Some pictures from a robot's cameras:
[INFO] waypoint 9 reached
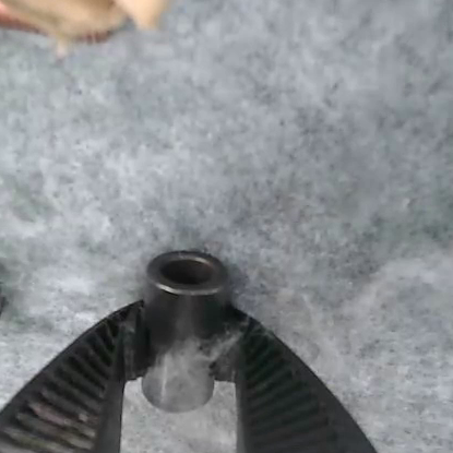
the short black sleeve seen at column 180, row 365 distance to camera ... 0.11 m.
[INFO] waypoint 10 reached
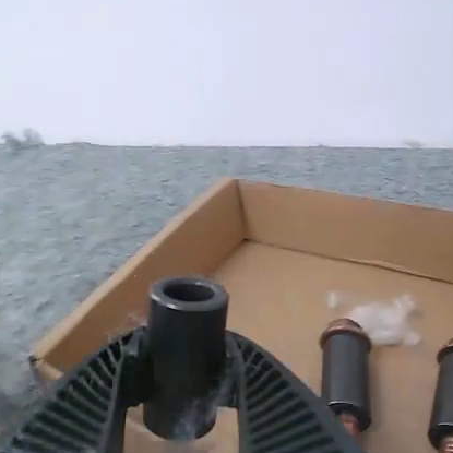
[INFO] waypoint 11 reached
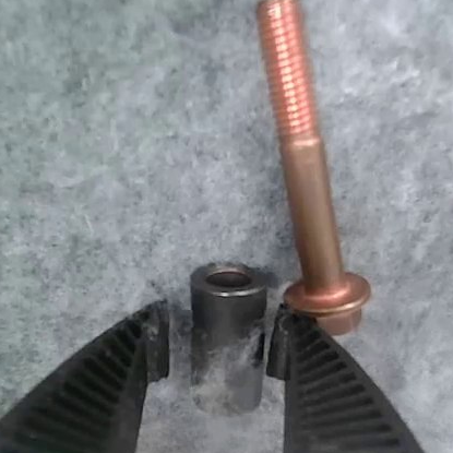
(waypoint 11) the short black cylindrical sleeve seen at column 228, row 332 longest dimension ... 0.04 m.
